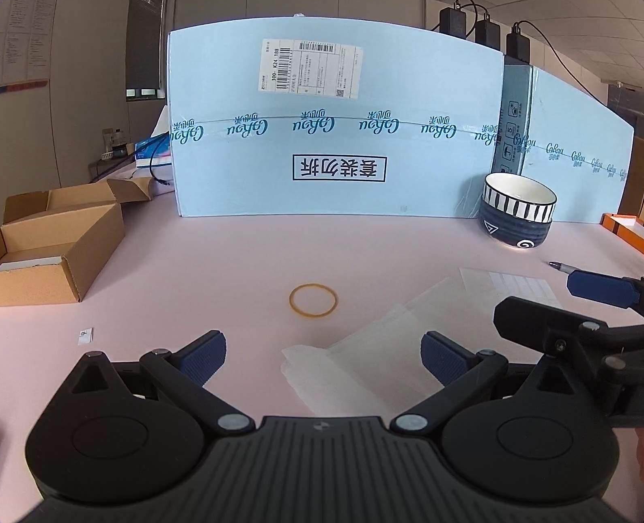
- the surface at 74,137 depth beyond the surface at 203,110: 1.17m
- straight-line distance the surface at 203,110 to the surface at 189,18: 4.21m
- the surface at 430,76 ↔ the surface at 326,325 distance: 0.35m
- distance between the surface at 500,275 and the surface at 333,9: 4.30m
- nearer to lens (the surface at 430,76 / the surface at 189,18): The surface at 430,76
